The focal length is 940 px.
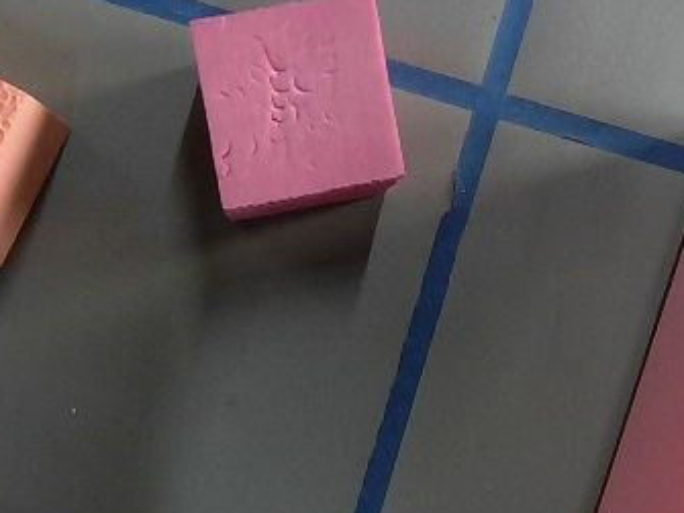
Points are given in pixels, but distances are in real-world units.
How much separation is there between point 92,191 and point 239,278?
0.064 m

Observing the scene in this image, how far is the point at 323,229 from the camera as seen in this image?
35.8 cm

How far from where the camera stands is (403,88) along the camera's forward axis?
0.362 metres

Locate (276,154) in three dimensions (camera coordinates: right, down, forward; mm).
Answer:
(-21, -32, 302)

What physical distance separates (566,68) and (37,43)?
0.199m

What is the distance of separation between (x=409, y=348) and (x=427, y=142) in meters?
0.078

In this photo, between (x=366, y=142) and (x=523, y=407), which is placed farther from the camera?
(x=523, y=407)

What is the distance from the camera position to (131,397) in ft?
1.155

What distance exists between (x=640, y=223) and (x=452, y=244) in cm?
7.2

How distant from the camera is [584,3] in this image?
36.7 centimetres

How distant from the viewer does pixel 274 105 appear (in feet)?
0.991

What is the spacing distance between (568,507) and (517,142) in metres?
0.141

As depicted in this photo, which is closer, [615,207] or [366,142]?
[366,142]

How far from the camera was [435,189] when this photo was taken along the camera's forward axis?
361mm

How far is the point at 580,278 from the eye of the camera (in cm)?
36.4

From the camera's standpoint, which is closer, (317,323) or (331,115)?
(331,115)

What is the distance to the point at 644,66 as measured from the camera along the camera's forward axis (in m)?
0.367

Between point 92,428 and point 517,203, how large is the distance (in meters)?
0.182

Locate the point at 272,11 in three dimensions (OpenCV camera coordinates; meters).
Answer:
(-0.022, -0.077, 0.302)

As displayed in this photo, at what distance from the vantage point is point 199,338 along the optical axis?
1.162ft

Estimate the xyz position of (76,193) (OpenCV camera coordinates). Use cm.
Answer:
(-10.0, -2.4, 35.3)
